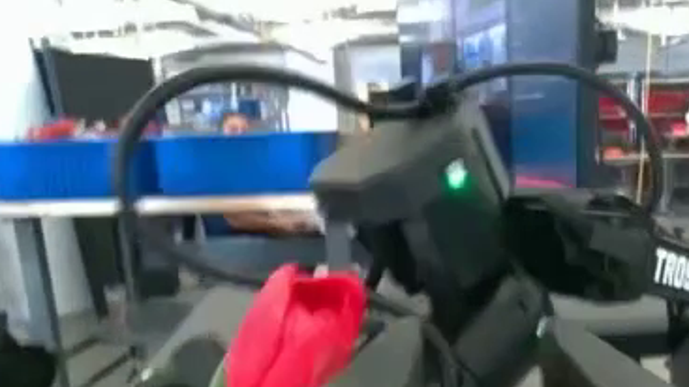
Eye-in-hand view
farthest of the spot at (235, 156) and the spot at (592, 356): the spot at (235, 156)
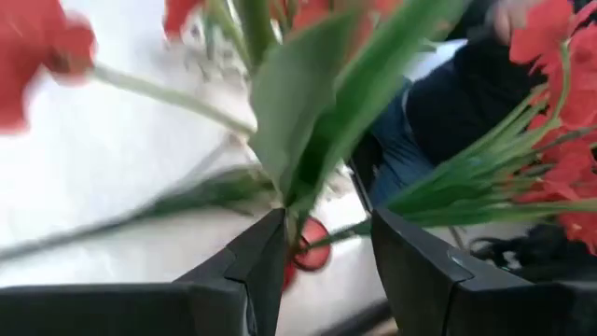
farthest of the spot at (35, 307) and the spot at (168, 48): the spot at (168, 48)
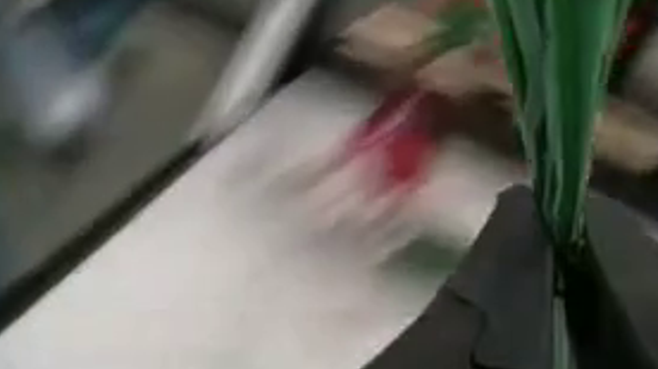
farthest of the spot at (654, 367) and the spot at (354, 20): the spot at (354, 20)
